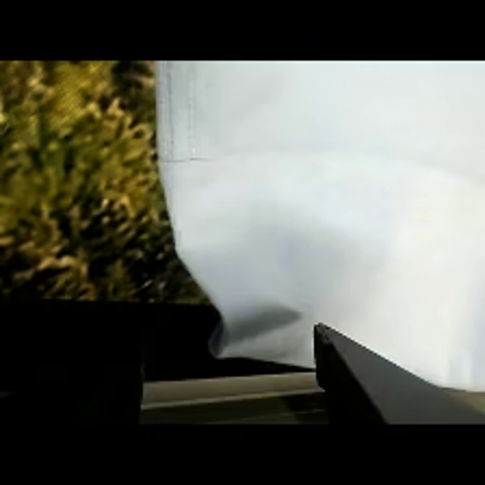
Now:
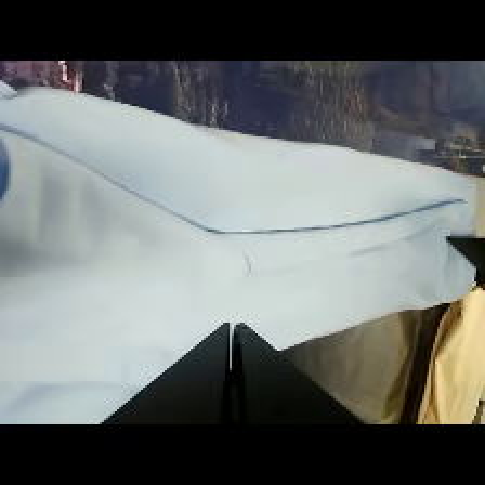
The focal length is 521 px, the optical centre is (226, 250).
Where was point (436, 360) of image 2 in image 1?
out of view
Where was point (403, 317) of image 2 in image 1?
out of view
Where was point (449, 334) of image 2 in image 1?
out of view
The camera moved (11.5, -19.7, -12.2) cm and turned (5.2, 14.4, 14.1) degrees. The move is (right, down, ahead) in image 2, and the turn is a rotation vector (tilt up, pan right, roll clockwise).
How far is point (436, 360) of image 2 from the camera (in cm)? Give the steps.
Same point in image 1: out of view, so can't triangulate
Estimated depth ≈ 76.6 cm
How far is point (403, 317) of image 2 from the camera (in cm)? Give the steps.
Same point in image 1: out of view, so can't triangulate
Estimated depth ≈ 73.9 cm
